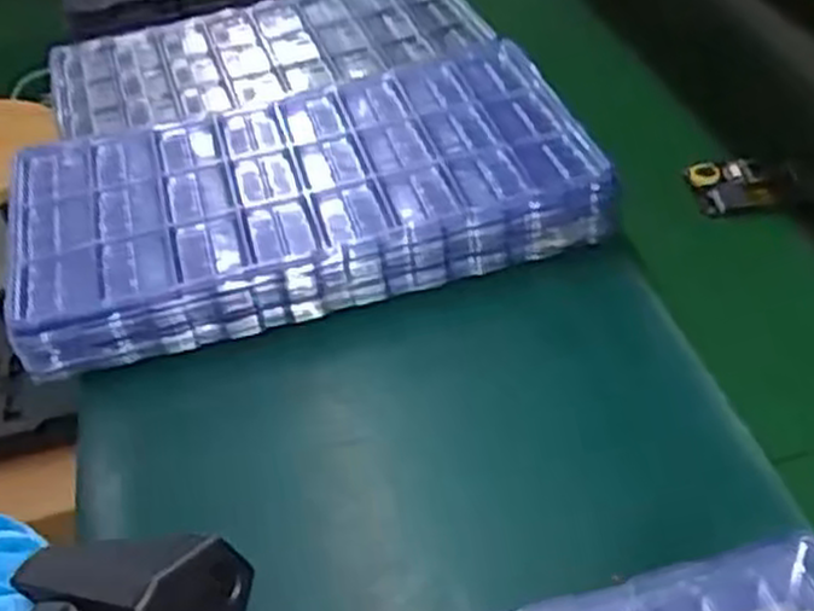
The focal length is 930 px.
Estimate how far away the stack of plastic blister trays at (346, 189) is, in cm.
65.9
